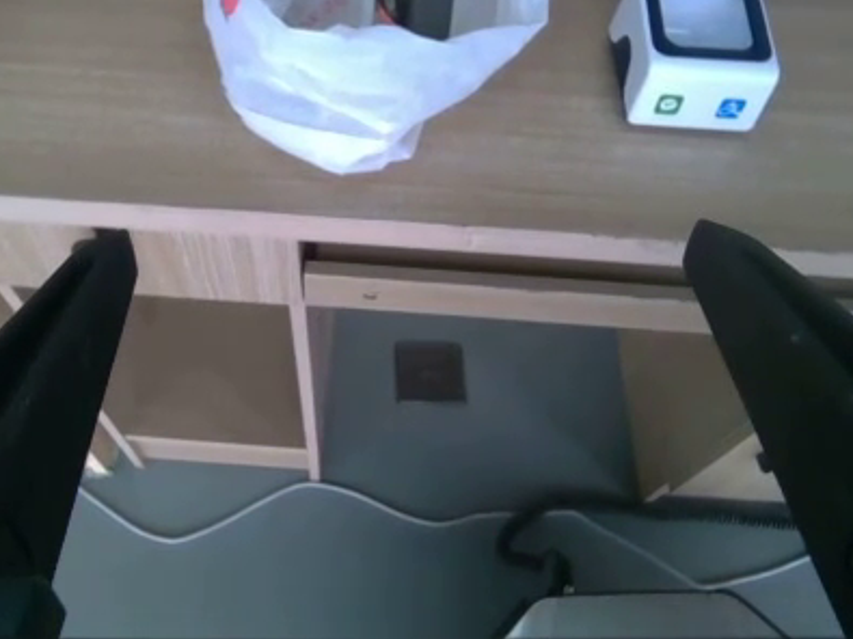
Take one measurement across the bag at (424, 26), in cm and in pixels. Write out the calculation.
Actual size ≈ 23.6 cm
Edges: (206, 26), (543, 26)
Apparent size = 543 - 206 = 337 px
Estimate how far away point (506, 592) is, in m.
1.013
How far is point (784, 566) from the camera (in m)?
1.039
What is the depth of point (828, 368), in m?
0.092
